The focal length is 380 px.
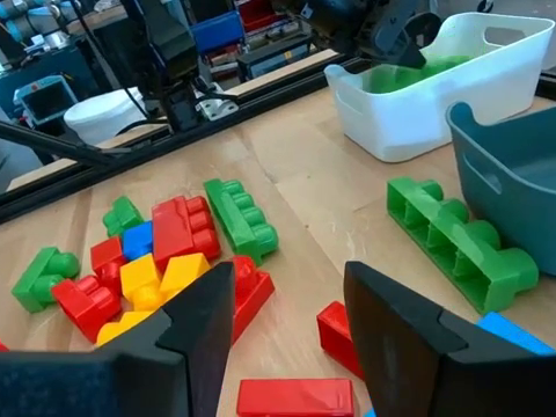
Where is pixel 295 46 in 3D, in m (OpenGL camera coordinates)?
(0.101, 0.935, -2.192)

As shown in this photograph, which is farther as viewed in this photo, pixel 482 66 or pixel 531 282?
pixel 482 66

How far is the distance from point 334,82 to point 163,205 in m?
0.233

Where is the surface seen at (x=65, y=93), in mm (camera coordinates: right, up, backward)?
(-1232, 668, -2097)

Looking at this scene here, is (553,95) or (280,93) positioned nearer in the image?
(553,95)

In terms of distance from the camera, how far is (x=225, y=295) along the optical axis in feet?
0.282

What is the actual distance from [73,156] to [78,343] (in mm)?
320

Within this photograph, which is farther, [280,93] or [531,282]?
[280,93]

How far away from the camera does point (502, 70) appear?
0.378 metres

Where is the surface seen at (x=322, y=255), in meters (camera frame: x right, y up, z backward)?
(0.037, -0.040, -0.322)

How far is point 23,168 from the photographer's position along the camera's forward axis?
2940 millimetres

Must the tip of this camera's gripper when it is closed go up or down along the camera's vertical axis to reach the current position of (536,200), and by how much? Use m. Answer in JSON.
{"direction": "up", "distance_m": 0.023}

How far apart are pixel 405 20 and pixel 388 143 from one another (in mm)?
117

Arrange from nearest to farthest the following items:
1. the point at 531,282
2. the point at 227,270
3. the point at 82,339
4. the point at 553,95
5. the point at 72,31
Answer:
the point at 227,270, the point at 531,282, the point at 82,339, the point at 553,95, the point at 72,31

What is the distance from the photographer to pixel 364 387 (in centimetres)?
22.7

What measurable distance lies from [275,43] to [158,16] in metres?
1.954

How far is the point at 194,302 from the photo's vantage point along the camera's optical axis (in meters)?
0.077

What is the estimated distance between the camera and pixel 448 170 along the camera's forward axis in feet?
1.207

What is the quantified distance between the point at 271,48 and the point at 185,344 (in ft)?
7.823

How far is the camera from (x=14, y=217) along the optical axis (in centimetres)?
53.8

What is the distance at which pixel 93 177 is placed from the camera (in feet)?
1.821

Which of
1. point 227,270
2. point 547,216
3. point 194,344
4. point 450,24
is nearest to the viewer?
point 194,344

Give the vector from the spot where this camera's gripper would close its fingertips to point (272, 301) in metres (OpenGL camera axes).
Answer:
(-0.008, -0.054, -0.186)

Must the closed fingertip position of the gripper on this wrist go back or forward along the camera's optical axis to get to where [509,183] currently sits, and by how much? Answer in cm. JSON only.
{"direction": "forward", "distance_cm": 11.7}

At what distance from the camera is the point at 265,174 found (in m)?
0.451

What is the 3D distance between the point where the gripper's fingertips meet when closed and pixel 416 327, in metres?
0.046

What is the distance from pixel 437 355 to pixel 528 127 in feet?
1.083
